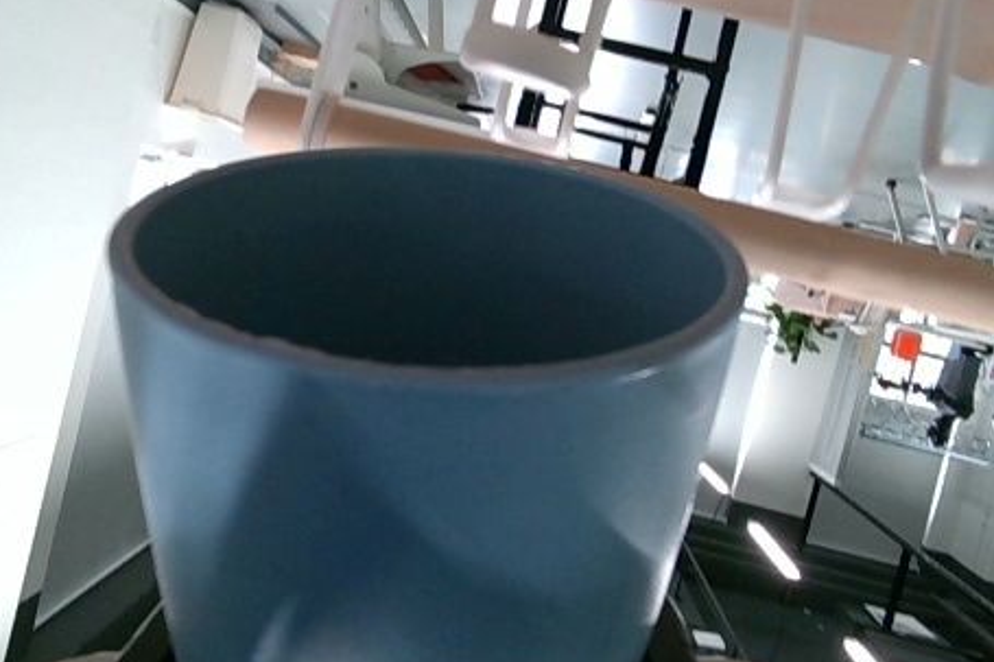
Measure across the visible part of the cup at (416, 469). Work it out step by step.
Physical span ≈ 5.9 cm
Edges: (140, 469), (693, 469)
Apparent span = 693 − 140 = 553 px
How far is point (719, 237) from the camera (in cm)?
10.3
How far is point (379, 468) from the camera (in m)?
0.075
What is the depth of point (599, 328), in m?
0.125
